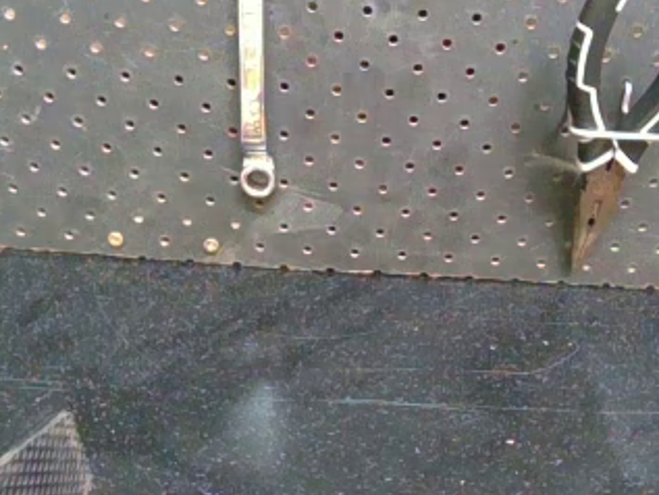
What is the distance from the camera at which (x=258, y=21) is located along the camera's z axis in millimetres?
312

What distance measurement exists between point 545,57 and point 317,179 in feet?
0.430

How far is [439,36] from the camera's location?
31.2 cm

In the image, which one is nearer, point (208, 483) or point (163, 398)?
point (208, 483)

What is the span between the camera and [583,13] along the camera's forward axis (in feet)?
0.864

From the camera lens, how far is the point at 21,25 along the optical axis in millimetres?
329

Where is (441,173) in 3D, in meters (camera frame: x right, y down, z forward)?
(0.059, -0.039, 0.347)

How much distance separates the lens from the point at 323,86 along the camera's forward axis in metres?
0.329

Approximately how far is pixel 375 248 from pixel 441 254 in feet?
0.121

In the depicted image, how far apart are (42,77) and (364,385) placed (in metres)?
0.217

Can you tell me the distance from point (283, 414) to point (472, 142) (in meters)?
0.160

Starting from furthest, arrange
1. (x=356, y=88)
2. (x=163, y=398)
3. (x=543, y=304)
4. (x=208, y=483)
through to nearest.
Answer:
(x=543, y=304)
(x=356, y=88)
(x=163, y=398)
(x=208, y=483)

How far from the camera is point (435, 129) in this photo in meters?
0.335

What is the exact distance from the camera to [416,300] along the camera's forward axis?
0.361 m

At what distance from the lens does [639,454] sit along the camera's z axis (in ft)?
0.916

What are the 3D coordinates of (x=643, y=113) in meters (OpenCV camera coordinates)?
(0.141, -0.060, 0.287)

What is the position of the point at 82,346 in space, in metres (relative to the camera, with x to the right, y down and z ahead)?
(-0.115, 0.046, 0.331)

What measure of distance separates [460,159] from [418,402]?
0.124 m

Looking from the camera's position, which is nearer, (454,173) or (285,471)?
(285,471)

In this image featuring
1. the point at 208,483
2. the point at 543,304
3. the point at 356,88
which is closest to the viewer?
the point at 208,483

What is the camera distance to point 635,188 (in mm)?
341

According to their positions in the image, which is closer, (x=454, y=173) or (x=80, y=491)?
(x=80, y=491)

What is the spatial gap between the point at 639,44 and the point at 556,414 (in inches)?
7.02
